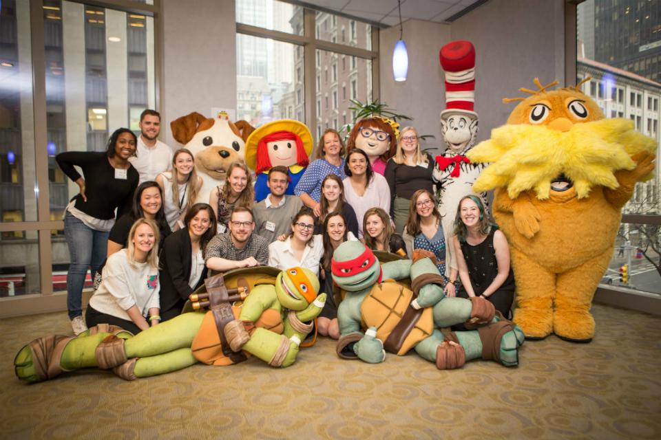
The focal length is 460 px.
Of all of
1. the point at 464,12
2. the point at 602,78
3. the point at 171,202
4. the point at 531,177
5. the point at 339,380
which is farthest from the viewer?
the point at 464,12

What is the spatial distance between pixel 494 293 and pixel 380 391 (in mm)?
1188

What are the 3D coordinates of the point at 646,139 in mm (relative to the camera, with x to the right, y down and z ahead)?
(1864, -478, 2701)

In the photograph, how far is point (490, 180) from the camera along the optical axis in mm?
2895

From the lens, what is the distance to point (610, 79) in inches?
160

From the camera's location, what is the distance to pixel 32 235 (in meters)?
3.92

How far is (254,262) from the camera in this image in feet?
8.96

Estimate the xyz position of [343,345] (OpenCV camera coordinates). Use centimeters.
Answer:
(7, 70, 254)

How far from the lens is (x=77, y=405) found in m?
2.01

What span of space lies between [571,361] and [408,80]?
12.3 ft

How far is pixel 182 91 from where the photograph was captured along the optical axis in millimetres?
4148

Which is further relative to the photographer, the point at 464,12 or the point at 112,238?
the point at 464,12

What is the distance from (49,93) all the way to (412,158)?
3.17 meters

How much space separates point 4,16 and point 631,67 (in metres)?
5.30

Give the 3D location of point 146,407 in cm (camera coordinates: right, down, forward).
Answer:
(-80, 82, 199)

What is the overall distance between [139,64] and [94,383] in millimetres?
3115

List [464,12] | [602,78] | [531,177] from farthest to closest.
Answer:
[464,12]
[602,78]
[531,177]

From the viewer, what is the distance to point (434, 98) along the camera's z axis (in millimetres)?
5453

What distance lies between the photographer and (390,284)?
8.63 feet

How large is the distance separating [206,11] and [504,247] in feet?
10.9

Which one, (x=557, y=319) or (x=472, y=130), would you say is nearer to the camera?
(x=557, y=319)

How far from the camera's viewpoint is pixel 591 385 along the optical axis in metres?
2.16

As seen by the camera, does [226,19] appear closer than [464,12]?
Yes
